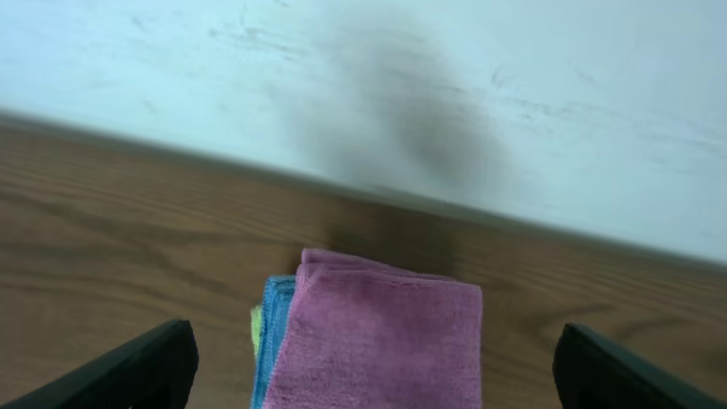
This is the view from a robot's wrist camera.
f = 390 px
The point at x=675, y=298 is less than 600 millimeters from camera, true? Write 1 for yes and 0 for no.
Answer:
1
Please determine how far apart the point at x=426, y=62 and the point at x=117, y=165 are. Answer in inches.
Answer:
around 13.6 inches
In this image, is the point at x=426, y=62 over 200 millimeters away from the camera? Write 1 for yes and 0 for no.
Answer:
1
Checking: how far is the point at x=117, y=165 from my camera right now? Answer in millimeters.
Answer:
around 429 millimeters
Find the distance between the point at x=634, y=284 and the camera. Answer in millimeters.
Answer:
around 428 millimeters
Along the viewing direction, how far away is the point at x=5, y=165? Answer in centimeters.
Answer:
around 41.4 centimeters
